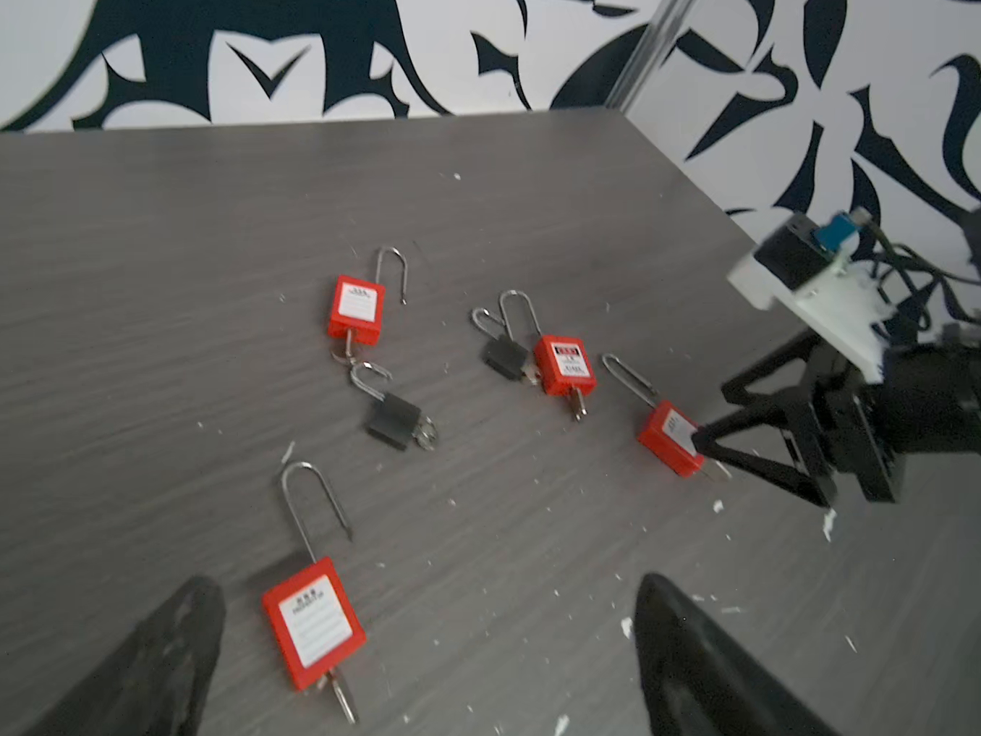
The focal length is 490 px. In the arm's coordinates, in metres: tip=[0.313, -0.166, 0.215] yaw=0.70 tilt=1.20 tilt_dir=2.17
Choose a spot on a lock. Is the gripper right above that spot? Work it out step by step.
Lock: pixel (396, 422)
Where the gripper would land: (311, 716)
Error right in the picture: about 0.036 m
Error up in the picture: about 0.153 m
Picture right, in the arm's axes = (cos(yaw), sin(yaw)) = (cos(0.70), sin(0.70)) = (0.765, 0.644)
Picture up, in the arm's axes = (-sin(yaw), cos(yaw)) = (-0.644, 0.765)
Move = error right * picture right + error up * picture up = 0.036 * (0.765, 0.644) + 0.153 * (-0.644, 0.765) = (-0.071, 0.140) m
New position = tip + move = (0.313, -0.166) + (-0.071, 0.140) = (0.242, -0.026) m
Length of the move = sqrt((-0.071)^2 + 0.140^2) = 0.157 m
Lined up (within 0.02 m)? 0.157 >= 0.02, so no
